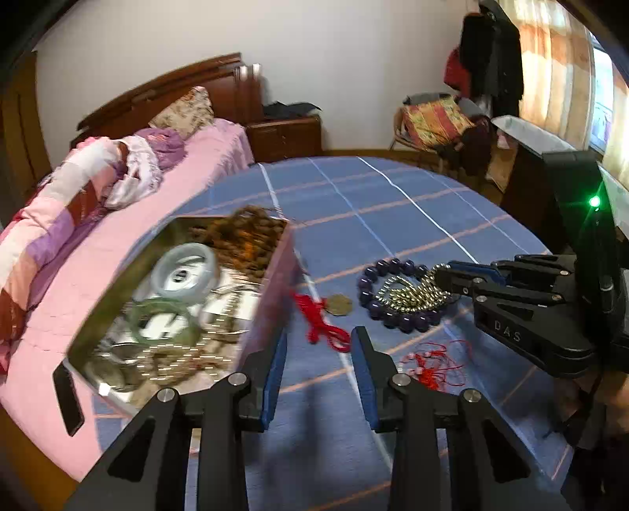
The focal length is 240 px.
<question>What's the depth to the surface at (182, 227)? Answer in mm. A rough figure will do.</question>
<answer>roughly 240 millimetres</answer>
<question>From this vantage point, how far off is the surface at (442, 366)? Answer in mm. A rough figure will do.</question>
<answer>roughly 155 millimetres</answer>
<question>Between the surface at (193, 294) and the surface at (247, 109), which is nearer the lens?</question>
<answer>the surface at (193, 294)</answer>
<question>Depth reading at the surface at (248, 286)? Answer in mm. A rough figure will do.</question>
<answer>roughly 216 millimetres</answer>
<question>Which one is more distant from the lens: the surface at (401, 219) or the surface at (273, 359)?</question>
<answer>the surface at (401, 219)</answer>
